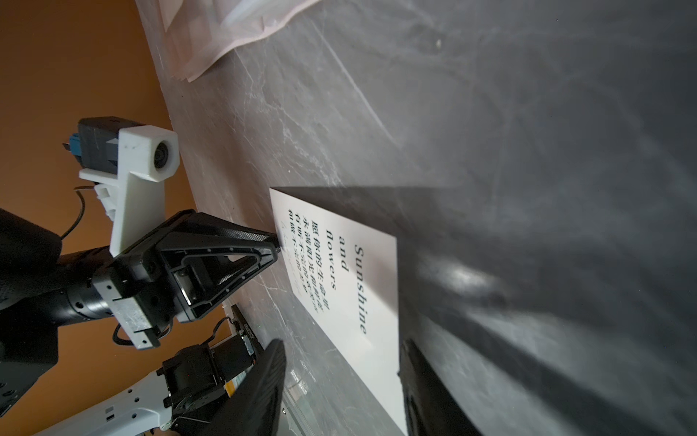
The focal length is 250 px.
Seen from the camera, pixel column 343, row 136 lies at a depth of 114 millimetres.
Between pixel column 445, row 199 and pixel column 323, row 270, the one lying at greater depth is pixel column 323, row 270.
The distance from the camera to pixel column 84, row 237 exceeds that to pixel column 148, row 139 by 354 millimetres.
